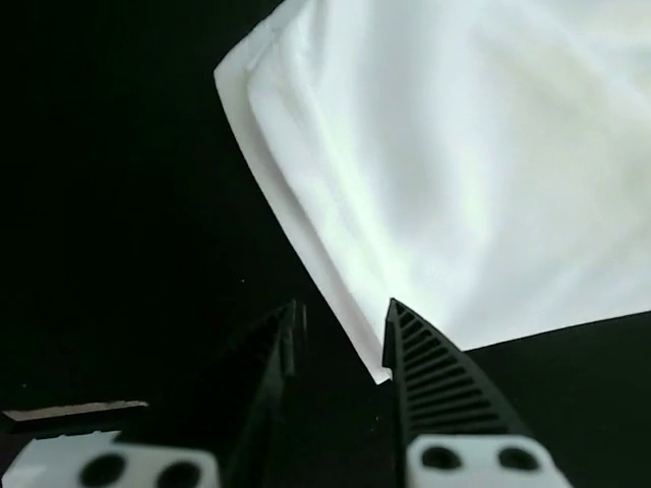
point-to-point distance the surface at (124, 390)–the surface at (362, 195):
12.8 centimetres.
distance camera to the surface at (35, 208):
15.9 centimetres.
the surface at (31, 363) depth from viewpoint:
18.7 centimetres.
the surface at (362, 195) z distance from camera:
15.6 centimetres.
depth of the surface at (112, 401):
19.5 centimetres.
